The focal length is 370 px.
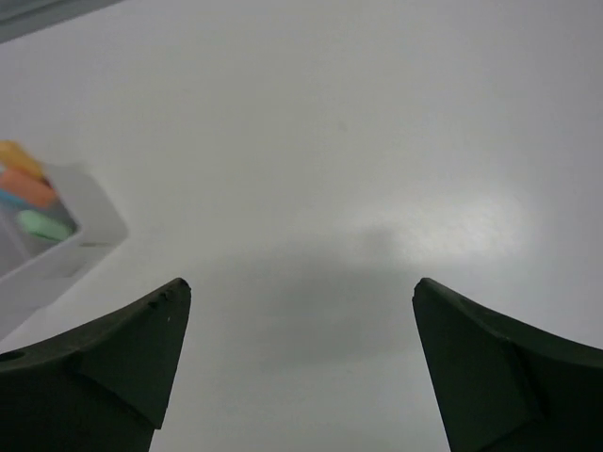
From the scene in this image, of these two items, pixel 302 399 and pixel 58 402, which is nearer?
pixel 58 402

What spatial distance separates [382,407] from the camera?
1.168ft

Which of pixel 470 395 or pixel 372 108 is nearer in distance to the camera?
pixel 470 395

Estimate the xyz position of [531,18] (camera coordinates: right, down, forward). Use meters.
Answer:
(0.214, -0.200, 0.348)

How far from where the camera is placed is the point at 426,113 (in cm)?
36.1

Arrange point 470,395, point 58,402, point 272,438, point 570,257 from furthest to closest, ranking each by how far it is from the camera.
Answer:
1. point 272,438
2. point 570,257
3. point 470,395
4. point 58,402

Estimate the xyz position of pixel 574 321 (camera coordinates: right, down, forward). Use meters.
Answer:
(0.240, 0.083, 0.328)

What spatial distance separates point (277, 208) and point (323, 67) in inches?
6.07

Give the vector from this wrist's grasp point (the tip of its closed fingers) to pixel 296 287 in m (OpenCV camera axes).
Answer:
(-0.008, 0.036, 0.228)

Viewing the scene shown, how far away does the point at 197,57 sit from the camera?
0.410 meters

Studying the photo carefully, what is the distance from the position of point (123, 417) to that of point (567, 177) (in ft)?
1.266

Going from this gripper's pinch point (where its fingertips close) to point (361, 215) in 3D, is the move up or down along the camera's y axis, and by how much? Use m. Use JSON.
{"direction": "up", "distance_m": 0.037}

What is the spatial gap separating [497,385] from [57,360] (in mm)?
94

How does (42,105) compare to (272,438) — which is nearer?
(272,438)

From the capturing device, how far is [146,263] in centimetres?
40.9

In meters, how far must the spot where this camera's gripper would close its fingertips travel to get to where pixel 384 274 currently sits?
0.228

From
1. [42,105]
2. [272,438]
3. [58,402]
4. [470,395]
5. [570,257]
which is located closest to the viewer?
[58,402]

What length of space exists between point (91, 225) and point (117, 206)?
0.064m

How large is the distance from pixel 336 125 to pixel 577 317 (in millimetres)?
285

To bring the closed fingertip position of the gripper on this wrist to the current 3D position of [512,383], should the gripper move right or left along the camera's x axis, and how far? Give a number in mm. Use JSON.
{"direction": "right", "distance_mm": 46}

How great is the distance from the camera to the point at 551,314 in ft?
1.089

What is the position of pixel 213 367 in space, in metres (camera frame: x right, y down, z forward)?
(-0.098, 0.147, 0.389)

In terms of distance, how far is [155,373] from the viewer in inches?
4.43

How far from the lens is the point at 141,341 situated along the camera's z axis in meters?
0.104

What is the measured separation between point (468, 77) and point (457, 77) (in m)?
0.010

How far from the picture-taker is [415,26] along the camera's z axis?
0.367 m

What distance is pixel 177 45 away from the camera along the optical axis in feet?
1.361
